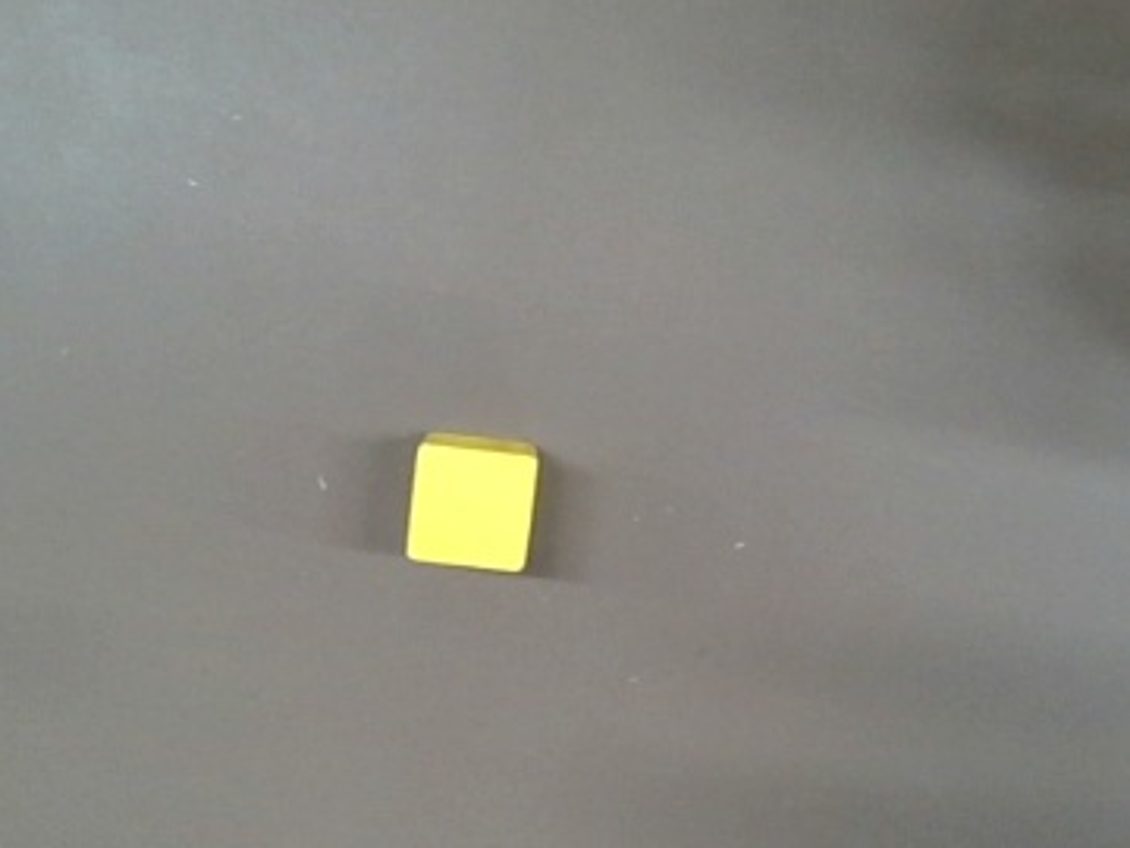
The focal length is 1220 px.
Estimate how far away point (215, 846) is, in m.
0.587
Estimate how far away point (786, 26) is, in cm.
51.8
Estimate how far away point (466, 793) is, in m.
0.579
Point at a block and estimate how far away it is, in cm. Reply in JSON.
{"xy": [472, 504], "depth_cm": 50.4}
